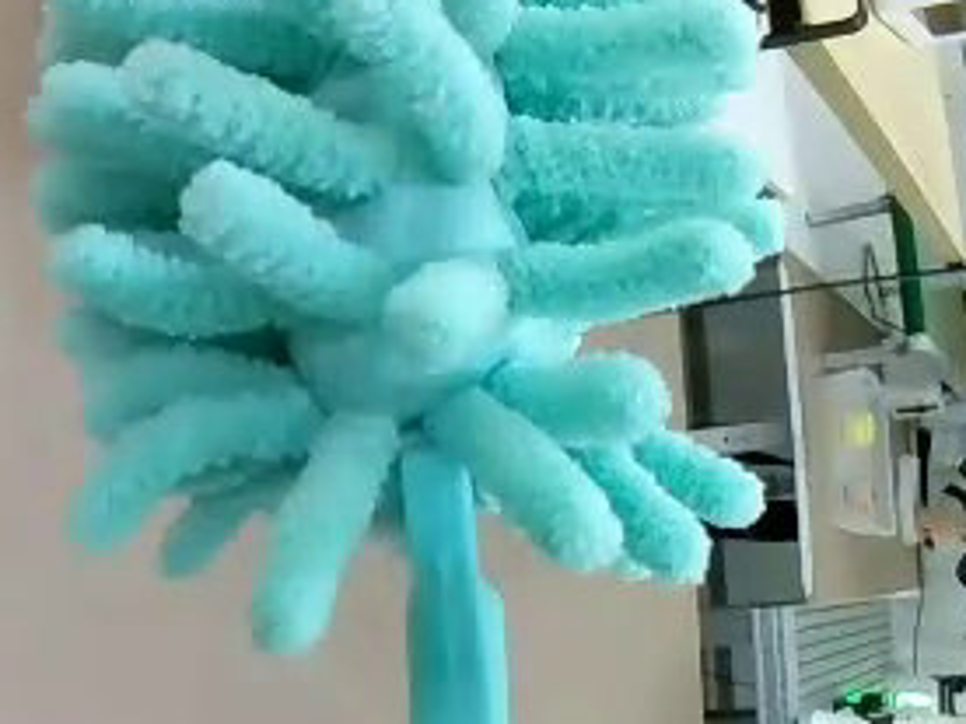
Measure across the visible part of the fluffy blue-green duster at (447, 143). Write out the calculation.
Physical size ~ 6.7 cm
Edges: (44, 175), (700, 123)
Size in pixels = sqrt((700 - 44)**2 + (175 - 123)**2) = 658 px
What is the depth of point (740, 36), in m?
0.119
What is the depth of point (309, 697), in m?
0.695
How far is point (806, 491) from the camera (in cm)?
206.6
